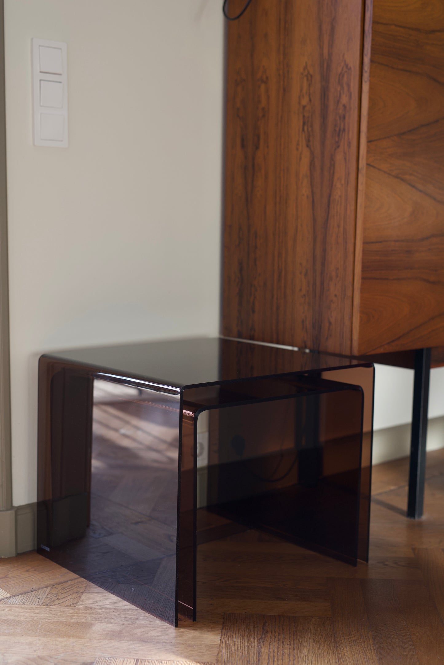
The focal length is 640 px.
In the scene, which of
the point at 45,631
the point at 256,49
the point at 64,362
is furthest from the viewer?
the point at 256,49

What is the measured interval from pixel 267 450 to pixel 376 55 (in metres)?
1.15

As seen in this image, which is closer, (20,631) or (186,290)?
(20,631)

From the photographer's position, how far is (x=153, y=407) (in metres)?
1.44

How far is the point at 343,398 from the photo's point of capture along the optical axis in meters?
1.74

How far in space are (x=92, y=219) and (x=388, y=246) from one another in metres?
0.81

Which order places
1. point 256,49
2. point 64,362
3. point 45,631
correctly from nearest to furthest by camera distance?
point 45,631
point 64,362
point 256,49

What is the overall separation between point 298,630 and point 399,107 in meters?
1.28

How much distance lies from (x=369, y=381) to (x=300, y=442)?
40 centimetres

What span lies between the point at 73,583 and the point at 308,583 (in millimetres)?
565

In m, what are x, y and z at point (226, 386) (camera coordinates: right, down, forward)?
(0.01, 0.14, 1.65)

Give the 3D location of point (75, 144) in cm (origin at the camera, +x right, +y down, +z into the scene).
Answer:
(-40, -51, 172)

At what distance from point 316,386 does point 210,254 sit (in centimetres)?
66

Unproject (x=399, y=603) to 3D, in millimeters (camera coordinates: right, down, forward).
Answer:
(404, 614, 1444)

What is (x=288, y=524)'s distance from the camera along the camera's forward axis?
70.9 inches

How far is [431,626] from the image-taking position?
135 cm

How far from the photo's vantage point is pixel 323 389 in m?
1.54

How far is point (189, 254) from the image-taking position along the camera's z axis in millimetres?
1986

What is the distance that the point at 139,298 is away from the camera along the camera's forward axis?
74.3 inches

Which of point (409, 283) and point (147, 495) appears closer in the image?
point (409, 283)

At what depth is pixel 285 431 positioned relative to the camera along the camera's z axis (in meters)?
1.96

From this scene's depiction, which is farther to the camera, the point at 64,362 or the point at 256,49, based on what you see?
the point at 256,49

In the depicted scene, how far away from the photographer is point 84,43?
67.1 inches
